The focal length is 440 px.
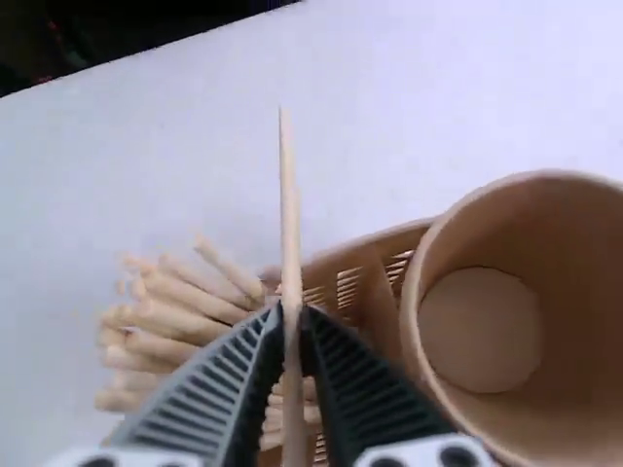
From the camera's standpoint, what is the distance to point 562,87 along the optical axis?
0.316m

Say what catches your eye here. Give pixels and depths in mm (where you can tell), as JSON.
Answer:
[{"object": "bundled chopsticks", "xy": [165, 326]}, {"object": "paper cup", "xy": [506, 321], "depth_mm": 183}, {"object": "held chopstick", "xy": [285, 214]}]

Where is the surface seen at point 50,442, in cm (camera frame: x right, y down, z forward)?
(-16.2, 12.9, 27.3)

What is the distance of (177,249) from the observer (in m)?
0.298

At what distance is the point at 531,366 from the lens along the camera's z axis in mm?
177

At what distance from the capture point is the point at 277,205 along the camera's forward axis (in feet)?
0.995

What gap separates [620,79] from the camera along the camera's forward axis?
0.316m

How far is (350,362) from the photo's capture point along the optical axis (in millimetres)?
102

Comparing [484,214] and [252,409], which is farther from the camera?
[484,214]

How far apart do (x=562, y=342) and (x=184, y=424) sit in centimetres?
14.3

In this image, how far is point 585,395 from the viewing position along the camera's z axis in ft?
0.459

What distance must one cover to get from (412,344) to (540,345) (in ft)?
0.310

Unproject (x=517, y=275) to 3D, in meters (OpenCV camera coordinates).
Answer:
(0.085, 0.017, 0.182)

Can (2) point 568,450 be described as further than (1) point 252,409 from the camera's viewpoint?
Yes

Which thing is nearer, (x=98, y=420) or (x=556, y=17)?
(x=98, y=420)

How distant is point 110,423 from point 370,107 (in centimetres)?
27.2

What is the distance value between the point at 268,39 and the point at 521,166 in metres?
0.206

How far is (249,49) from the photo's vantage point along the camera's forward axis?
334 mm
